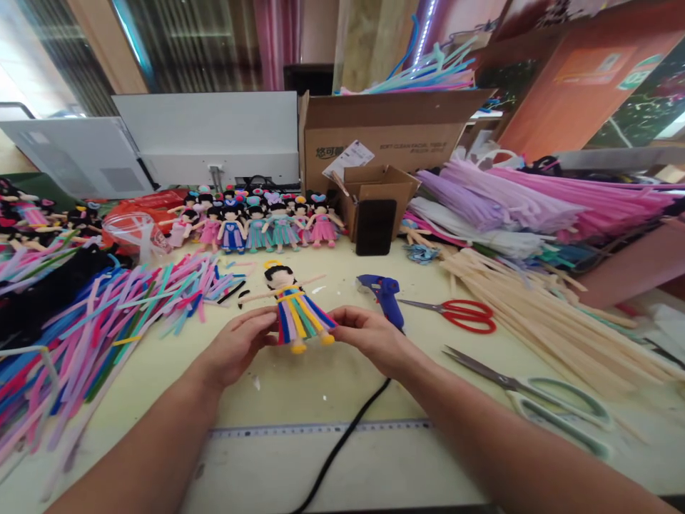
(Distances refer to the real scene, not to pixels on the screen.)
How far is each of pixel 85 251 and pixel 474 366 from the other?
67.1 centimetres

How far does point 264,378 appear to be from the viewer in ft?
0.923

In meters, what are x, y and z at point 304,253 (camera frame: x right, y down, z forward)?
(-0.096, -0.013, 0.544)

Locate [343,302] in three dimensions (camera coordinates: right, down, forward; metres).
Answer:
(0.000, 0.111, 0.420)

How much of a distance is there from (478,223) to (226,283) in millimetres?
506

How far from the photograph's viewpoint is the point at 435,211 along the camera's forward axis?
1.915 feet

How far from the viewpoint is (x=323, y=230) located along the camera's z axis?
550 mm

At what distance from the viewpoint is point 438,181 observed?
23.69 inches

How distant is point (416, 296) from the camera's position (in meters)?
0.457

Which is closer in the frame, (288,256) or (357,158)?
(288,256)

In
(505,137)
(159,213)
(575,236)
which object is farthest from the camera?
(505,137)

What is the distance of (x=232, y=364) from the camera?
22.5 cm

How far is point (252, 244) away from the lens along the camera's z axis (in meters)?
0.514

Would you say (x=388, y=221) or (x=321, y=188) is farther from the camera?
(x=321, y=188)

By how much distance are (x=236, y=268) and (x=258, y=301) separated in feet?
0.441

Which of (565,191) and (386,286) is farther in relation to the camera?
(565,191)

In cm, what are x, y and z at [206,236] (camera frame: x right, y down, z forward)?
(-33.3, -6.7, 49.8)

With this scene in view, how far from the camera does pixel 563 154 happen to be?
2.258ft

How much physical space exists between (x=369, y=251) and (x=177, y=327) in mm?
437

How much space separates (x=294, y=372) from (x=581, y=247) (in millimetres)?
564

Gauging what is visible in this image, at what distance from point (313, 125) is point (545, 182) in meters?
0.505

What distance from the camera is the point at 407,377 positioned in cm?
24.7

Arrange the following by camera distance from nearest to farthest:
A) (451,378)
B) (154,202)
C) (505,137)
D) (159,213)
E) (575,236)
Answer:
(451,378) → (575,236) → (159,213) → (154,202) → (505,137)
